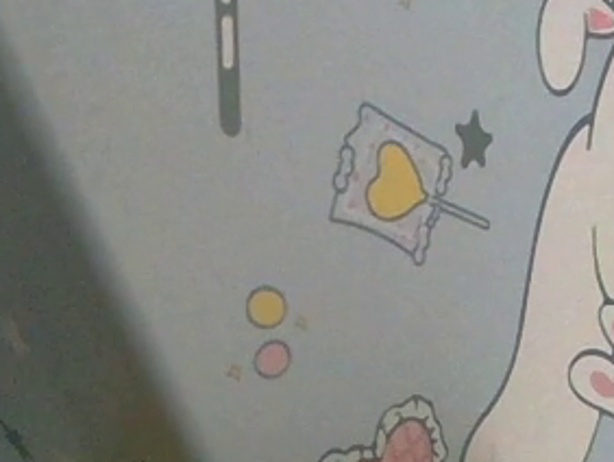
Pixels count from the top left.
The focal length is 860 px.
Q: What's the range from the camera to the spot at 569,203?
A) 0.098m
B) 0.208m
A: A)
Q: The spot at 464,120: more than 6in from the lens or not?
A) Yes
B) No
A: B)
